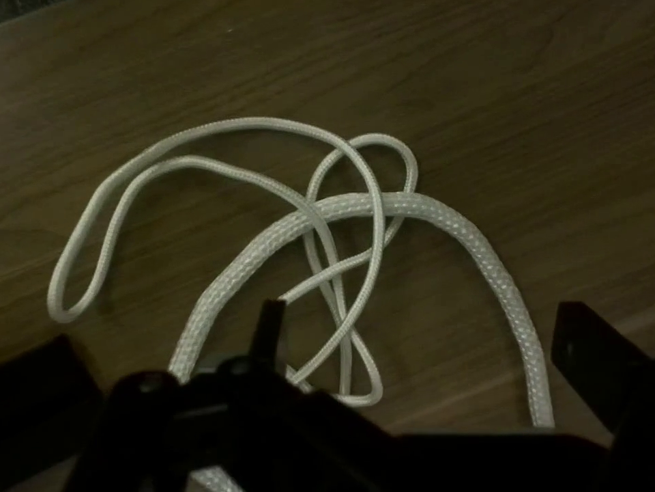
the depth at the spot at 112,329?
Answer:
approx. 29.5 cm
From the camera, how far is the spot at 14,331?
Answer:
approx. 29.0 cm
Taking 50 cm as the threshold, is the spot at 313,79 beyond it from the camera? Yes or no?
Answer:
no
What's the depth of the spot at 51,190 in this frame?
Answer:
approx. 27.8 cm
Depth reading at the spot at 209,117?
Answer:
approx. 28.0 cm
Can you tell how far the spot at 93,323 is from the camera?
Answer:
approx. 29.3 cm
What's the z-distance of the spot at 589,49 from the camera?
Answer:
approx. 29.6 cm
